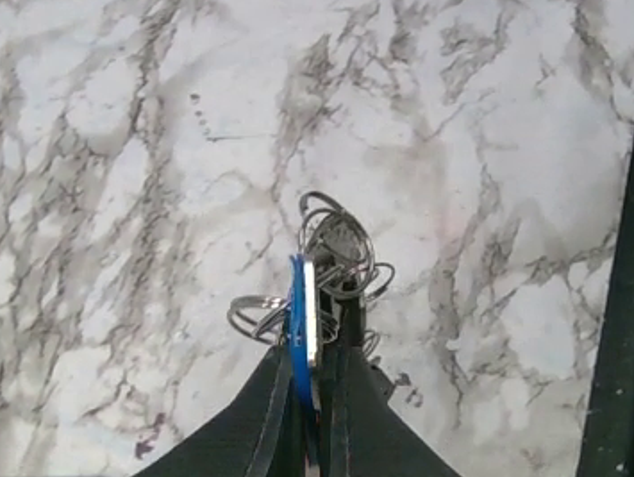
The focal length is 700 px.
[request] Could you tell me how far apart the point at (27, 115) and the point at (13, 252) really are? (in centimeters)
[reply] roughly 10.4 centimeters
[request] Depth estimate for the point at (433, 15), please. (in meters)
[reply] 0.482 meters from the camera.
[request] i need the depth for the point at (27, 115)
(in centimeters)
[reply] Estimated at 47.3 centimeters.
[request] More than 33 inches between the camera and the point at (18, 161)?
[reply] No
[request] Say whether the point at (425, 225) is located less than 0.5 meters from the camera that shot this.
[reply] Yes
